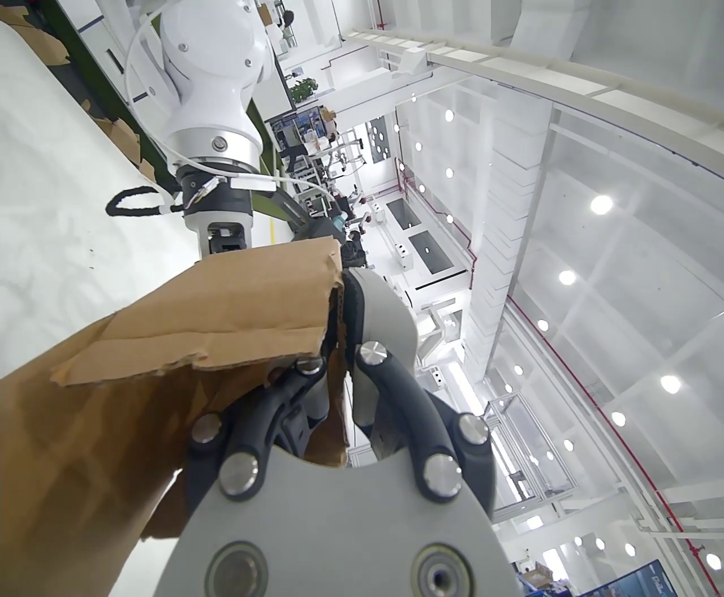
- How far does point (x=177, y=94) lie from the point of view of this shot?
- Roughly 0.22 m from the viewpoint.
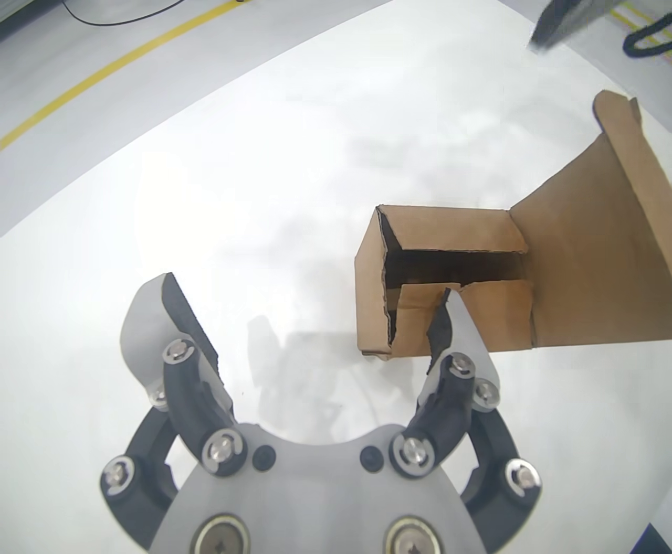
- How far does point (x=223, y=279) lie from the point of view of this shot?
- Roughly 0.21 m from the viewpoint.
